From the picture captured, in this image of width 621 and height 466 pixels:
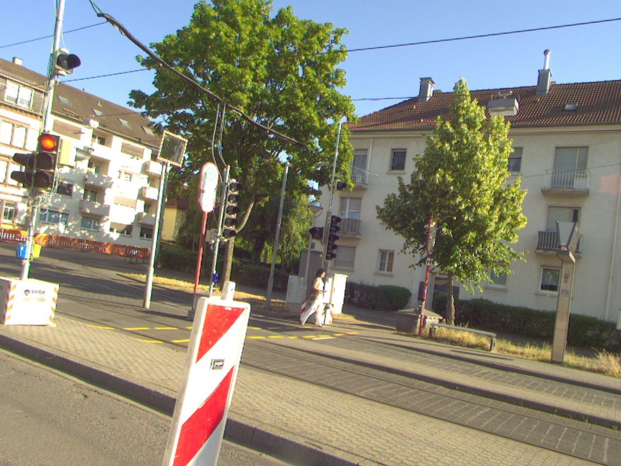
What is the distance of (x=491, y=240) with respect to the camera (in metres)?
14.3

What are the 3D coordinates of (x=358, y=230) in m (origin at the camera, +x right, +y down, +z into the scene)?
(2.85, -0.10, 29.63)

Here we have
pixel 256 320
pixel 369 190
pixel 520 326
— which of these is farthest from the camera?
pixel 369 190

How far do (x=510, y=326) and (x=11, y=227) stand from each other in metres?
43.8

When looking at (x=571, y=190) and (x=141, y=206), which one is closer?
(x=571, y=190)

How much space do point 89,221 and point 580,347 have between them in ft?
155

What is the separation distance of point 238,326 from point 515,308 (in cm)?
1359

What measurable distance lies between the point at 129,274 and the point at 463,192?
62.9ft

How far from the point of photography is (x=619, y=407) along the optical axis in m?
8.50

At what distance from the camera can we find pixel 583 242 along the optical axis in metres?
23.4

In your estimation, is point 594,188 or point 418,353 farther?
point 594,188

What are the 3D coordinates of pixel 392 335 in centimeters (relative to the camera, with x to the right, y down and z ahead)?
(238, 288, 1432)

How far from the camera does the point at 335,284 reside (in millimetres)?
18247

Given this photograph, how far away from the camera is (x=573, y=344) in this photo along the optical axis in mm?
19394

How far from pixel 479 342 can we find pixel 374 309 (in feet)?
34.6

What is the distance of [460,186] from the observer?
43.7 feet

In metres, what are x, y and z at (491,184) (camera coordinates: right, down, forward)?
(4.91, -1.27, 13.41)

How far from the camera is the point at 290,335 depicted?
40.1 feet

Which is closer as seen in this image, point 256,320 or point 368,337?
point 368,337

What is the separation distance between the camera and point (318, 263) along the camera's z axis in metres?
16.9

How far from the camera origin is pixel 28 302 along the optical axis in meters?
7.59

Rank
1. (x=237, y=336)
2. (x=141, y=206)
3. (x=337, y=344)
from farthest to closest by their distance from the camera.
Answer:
(x=141, y=206)
(x=337, y=344)
(x=237, y=336)

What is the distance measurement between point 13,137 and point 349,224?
3398cm
